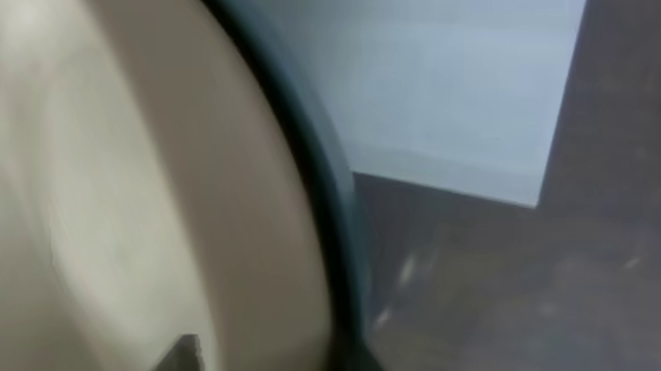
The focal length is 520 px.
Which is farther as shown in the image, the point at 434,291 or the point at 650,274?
the point at 434,291

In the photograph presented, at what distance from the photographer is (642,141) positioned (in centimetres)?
13.1

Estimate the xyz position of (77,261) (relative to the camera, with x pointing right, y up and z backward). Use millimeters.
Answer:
(-87, -26, -169)

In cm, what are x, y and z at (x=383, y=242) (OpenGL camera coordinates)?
(1.5, -1.7, -16.0)

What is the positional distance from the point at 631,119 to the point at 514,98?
0.082 ft

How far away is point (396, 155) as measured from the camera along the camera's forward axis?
0.493 feet

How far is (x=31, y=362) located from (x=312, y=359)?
131 mm

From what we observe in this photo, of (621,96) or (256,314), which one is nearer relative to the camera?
(256,314)

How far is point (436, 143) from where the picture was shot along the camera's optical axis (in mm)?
146

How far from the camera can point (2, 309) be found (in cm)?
16.6

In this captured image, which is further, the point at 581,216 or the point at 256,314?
the point at 581,216

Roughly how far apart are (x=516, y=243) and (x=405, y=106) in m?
0.047

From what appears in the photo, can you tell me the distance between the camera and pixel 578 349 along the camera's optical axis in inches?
5.94

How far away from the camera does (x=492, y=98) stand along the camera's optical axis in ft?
0.452

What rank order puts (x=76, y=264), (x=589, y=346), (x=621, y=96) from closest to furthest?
(x=621, y=96)
(x=589, y=346)
(x=76, y=264)

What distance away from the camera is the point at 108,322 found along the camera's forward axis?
0.171 meters

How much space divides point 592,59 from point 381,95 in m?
0.050

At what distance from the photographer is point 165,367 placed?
0.078m

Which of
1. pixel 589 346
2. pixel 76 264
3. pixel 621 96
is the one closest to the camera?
pixel 621 96

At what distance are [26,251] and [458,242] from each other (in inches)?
5.65

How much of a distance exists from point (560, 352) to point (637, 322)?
0.067ft

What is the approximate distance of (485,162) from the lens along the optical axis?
143mm

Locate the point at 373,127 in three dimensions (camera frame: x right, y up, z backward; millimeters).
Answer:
(12, 17, -150)
